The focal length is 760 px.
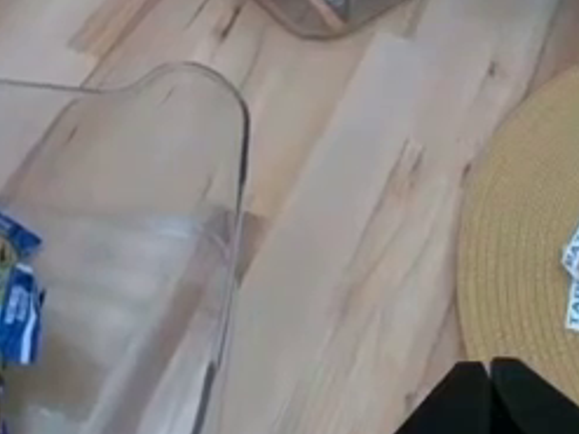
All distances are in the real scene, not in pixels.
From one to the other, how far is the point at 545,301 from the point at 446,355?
2.33 inches

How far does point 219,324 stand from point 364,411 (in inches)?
3.17

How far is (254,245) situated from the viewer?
39.1cm

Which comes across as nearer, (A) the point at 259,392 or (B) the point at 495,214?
(A) the point at 259,392

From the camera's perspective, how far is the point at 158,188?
1.342 ft

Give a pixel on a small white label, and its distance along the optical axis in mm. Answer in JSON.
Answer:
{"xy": [575, 261], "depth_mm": 377}

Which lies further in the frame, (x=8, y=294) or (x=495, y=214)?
(x=495, y=214)

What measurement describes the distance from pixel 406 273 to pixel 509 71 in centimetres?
15.2

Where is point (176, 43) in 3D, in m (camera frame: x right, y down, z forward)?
(-0.062, -0.098, 0.459)

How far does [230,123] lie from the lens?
1.411 feet

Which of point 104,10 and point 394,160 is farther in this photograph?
point 104,10

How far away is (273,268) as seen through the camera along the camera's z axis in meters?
0.384

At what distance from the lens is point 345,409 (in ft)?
1.132

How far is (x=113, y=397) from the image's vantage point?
353 millimetres

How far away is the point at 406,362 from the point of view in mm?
355

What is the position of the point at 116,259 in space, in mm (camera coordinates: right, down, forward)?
(-82, 21, 389)

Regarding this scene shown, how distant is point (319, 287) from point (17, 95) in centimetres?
19.8

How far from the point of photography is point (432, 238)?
0.390 meters
